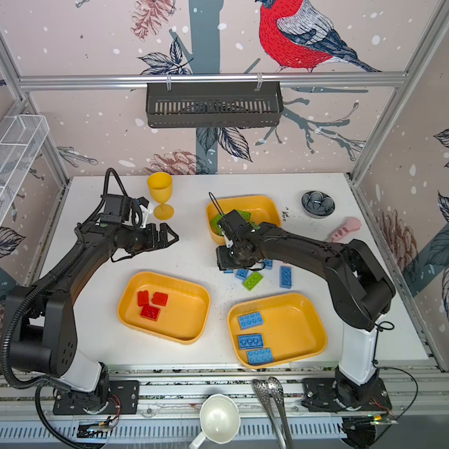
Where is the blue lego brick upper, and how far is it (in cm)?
(256, 340), 81.4 cm
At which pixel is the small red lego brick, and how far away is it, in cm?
(142, 297), 91.0 cm
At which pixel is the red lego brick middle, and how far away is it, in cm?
(159, 298), 90.2 cm
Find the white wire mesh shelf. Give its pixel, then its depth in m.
(27, 134), 0.949 m
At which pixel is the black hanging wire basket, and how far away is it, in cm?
(168, 106), 97.2 cm
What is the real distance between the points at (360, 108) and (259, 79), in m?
0.403
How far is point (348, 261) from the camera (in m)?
0.557
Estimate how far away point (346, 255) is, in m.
0.552
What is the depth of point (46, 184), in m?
1.178
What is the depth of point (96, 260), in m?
0.589
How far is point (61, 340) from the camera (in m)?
0.450
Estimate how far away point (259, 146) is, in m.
1.204
